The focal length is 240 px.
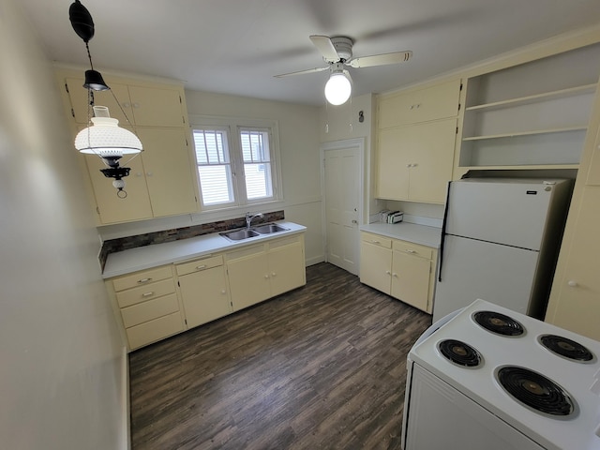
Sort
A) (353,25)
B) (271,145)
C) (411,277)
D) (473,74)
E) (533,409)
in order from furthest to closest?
(271,145) → (411,277) → (473,74) → (353,25) → (533,409)

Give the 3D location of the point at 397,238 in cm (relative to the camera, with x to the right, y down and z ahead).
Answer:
(114, 16, 285)

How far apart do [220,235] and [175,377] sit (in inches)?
60.5

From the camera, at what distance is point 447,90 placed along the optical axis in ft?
8.15

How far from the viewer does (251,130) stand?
3.31 metres

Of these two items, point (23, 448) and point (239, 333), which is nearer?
point (23, 448)

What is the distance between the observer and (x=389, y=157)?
123 inches

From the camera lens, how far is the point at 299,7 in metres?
1.36

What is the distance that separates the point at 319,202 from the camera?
410cm

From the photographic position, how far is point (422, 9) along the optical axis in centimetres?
142

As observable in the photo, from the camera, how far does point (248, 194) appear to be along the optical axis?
11.2 feet

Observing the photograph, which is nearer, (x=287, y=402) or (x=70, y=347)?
(x=70, y=347)

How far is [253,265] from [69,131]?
2.06 m

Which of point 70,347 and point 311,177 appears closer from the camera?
point 70,347

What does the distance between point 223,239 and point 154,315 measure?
1028mm

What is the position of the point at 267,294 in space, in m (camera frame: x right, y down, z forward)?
(-0.41, 0.89, 3.10)

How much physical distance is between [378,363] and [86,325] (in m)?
2.12

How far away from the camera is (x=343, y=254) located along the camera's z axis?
13.0 ft

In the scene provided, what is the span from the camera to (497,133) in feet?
7.98

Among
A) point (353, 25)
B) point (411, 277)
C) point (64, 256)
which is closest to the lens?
point (64, 256)

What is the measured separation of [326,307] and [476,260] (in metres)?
1.65

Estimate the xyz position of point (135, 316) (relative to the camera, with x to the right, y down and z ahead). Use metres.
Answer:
(-1.55, 0.86, 2.30)

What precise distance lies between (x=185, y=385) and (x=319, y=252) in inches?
107
